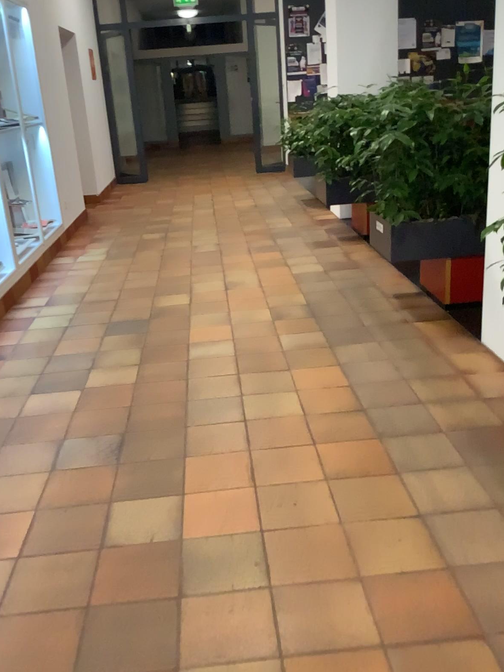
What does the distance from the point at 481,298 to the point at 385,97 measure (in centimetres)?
135

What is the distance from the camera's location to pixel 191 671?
1.65 m

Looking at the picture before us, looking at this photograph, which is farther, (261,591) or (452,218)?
(452,218)

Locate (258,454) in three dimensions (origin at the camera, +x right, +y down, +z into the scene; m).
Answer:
(0.02, 0.45, 2.57)

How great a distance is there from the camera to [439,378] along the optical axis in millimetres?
3102

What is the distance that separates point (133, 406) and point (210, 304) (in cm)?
141

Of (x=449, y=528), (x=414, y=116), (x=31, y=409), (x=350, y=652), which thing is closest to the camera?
(x=350, y=652)

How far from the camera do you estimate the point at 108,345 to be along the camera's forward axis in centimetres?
374

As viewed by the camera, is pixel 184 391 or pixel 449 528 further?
pixel 184 391

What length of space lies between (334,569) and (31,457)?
1.31 m

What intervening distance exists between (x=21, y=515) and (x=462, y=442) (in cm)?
160

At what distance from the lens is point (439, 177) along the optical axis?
3.62 metres

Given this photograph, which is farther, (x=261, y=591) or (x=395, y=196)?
(x=395, y=196)

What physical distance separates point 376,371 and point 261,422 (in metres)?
0.71

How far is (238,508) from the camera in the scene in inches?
89.0

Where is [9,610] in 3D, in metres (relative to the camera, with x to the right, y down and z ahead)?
(-0.67, 0.76, 1.88)

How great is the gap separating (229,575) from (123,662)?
387mm

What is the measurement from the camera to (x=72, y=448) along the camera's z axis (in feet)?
8.86

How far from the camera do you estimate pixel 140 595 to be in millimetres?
1910

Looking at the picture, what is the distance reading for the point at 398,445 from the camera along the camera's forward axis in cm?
257

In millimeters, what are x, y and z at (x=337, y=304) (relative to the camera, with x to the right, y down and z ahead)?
(529, -194, 4157)

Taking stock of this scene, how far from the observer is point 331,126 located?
404cm

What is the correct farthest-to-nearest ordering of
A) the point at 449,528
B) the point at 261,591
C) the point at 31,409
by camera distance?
the point at 31,409
the point at 449,528
the point at 261,591
